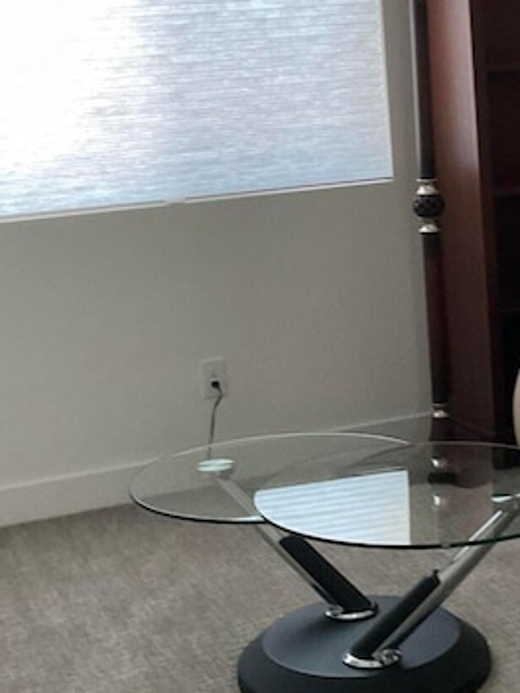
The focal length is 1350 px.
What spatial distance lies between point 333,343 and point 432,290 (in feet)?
1.19

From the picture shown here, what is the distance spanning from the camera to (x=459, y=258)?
4.00m

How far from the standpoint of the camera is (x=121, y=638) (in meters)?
3.05

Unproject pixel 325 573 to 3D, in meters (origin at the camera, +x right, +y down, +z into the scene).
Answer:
(0.14, 0.47, 2.79)

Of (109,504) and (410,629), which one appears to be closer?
(410,629)

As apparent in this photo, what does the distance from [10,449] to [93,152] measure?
0.89m

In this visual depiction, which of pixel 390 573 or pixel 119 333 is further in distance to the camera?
pixel 119 333

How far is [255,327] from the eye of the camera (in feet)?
13.5

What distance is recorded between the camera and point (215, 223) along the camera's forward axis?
4.03 meters

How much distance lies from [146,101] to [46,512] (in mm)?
1237

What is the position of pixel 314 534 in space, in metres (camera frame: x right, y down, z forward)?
(0.10, 0.34, 2.43)

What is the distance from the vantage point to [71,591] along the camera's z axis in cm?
337

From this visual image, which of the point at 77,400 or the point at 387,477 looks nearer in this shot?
the point at 387,477

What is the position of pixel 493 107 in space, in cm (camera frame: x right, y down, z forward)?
(73, -75, 413)

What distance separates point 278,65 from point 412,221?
64cm

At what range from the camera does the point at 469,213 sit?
3.90 meters

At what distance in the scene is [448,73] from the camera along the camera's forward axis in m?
3.94

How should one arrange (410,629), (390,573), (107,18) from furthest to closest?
(107,18) > (390,573) > (410,629)

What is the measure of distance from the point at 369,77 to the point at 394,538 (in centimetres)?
213

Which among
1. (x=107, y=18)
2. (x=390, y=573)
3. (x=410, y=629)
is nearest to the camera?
(x=410, y=629)

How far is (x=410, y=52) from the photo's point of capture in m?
4.09

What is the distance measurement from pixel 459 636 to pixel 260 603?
22.8 inches

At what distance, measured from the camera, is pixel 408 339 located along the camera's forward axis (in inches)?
168
